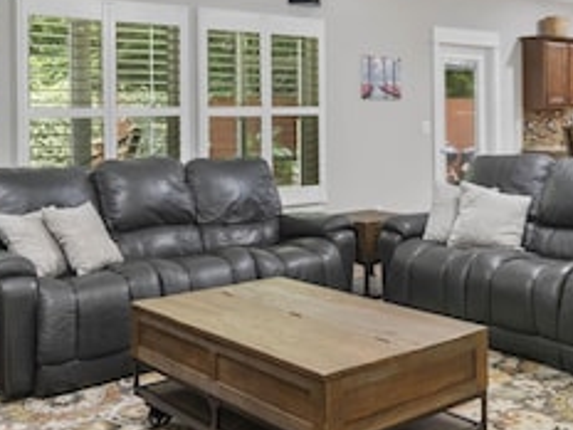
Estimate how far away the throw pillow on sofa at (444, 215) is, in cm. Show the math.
Edges: (450, 182), (434, 242)
Physical size: about 36.3 cm
Size in the image = sqrt((450 - 434)^2 + (242 - 182)^2) = 62 px
Focal length: about 800 px
Distance = focal length * physical size / size in the image = 800 * 36.3 / 62 = 468.4 cm
